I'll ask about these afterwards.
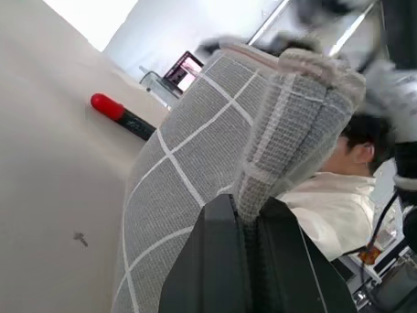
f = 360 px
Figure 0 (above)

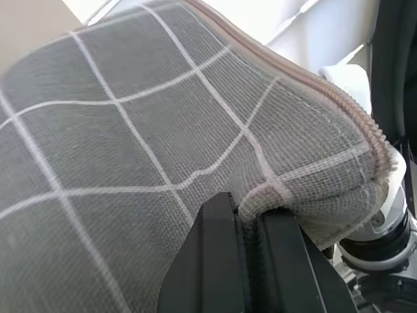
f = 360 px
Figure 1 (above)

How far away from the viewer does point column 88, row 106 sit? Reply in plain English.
Around 0.139 m.

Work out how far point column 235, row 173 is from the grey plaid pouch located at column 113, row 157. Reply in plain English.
Straight line: 0.044 m.

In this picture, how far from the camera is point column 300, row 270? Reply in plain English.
Approximately 0.064 m.

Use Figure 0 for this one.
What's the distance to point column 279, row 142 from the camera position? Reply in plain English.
Approximately 0.073 m.

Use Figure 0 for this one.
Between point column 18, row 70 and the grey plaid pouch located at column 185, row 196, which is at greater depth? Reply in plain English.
Point column 18, row 70.

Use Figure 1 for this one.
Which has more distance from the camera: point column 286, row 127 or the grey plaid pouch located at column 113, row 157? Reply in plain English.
That would be the grey plaid pouch located at column 113, row 157.

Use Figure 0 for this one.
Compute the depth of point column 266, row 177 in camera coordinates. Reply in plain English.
Depth: 0.076 m.

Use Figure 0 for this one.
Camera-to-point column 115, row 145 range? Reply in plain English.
0.309 m from the camera.

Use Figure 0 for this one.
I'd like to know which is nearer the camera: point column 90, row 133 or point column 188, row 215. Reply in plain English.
Closer: point column 188, row 215

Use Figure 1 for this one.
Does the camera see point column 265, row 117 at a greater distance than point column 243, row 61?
no

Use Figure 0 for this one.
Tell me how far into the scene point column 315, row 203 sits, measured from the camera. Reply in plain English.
Maybe 0.846 m.

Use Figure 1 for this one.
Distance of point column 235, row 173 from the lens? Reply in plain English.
It's roughly 0.101 m from the lens.

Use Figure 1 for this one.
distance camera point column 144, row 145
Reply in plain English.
It's roughly 0.127 m from the lens.

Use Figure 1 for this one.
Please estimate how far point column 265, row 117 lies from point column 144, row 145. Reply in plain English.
roughly 0.044 m

